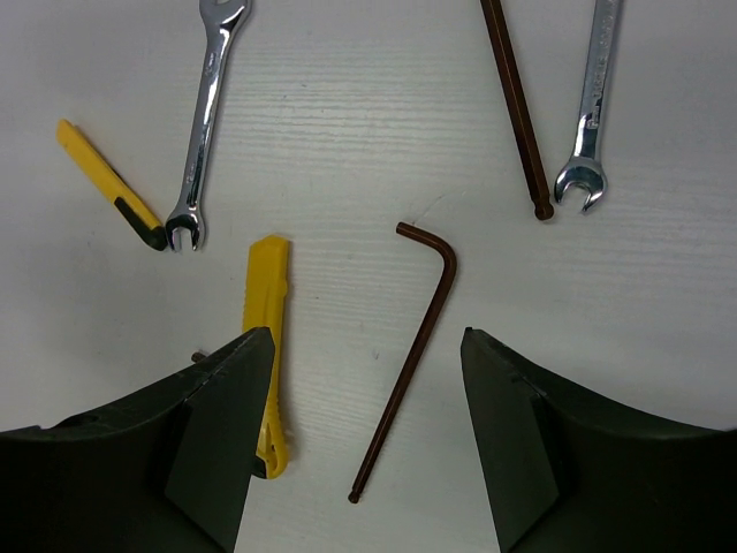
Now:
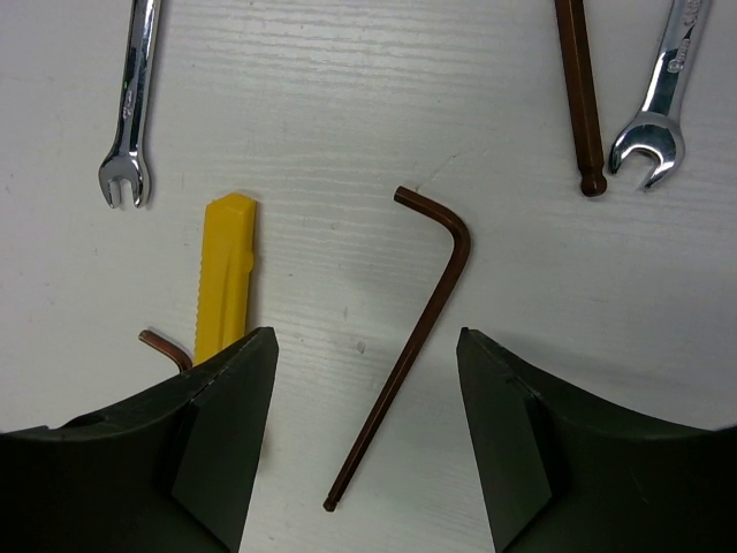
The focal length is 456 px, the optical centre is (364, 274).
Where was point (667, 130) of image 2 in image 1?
[592, 169]
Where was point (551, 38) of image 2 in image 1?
[503, 110]
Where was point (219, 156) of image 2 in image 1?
[260, 207]
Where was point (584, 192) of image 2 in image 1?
[538, 218]
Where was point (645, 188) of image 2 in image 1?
[583, 212]
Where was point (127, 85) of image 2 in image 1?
[190, 158]
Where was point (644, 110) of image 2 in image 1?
[575, 155]
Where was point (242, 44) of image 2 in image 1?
[278, 125]
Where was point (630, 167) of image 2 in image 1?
[570, 197]
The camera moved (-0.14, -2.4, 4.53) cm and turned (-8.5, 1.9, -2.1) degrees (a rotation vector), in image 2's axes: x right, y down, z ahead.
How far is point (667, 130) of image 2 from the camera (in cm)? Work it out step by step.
Match in image 1: (592, 169)
Lens distortion: small
With the camera's turn undone = (592, 169) rotated by (8.5, -1.9, 2.1) degrees = (588, 106)
Shift in x = 588 − 667 = -79 px
Pixels from centre = 588 − 364 = 224 px
Depth = (focal length × move right − pixels from centre × move ahead) ÷ shift = (456 × (-0.14) − 224 × 4.53) ÷ (-79) = (-63.84 − 1014.72) ÷ (-79) = -1078.56 ÷ (-79) = 13.7 cm
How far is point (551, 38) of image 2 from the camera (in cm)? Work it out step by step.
Match in image 1: (503, 110)
Lens distortion: small
With the camera's turn undone = (503, 110) rotated by (8.5, -1.9, 2.1) degrees = (503, 36)
Shift in x = 503 − 551 = -48 px
Pixels from centre = 503 − 364 = 139 px
Depth = (focal length × move right − pixels from centre × move ahead) ÷ shift = (456 × (-0.14) − 139 × 4.53) ÷ (-48) = (-63.84 − 629.67) ÷ (-48) = -693.51 ÷ (-48) = 14.4 cm
